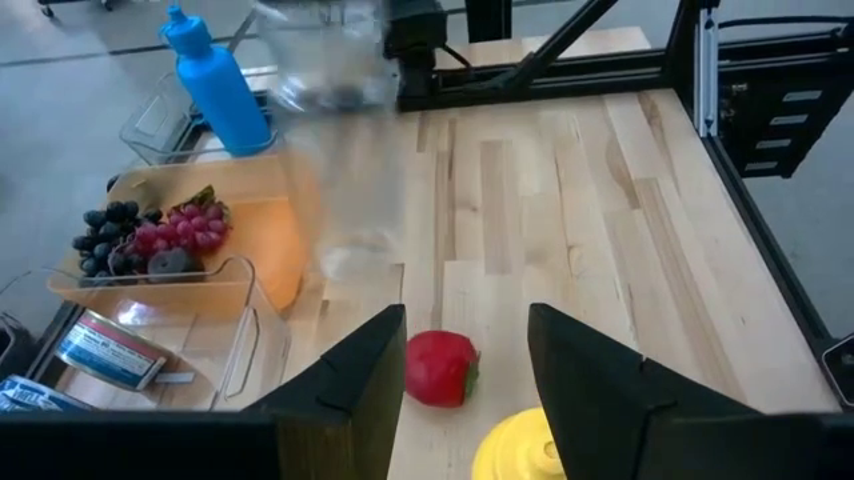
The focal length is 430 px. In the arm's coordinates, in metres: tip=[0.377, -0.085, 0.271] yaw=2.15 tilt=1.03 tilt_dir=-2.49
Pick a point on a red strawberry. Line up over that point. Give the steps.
Red strawberry: pixel (443, 358)
Spot straight below the gripper: (487, 455)
Error right in the image ≈ -0.031 m
Error up in the image ≈ 0.093 m
Image right, in the arm's axes = (cos(yaw), sin(yaw)) = (cos(2.15), sin(2.15)) = (-0.547, 0.837)
Image up, in the arm's axes = (-sin(yaw), cos(yaw)) = (-0.837, -0.547)
Move = error right × image right + error up × image up = -0.031 × (-0.547, 0.837) + 0.093 × (-0.837, -0.547) = (-0.061, -0.077) m
Goal = tip + move = (0.377, -0.085) + (-0.061, -0.077) = (0.316, -0.162) m
Length of the move = √((-0.061)² + (-0.077)²) = 0.098 m
Lined up already (within 0.02 m)? 0.098 ≥ 0.02, so no
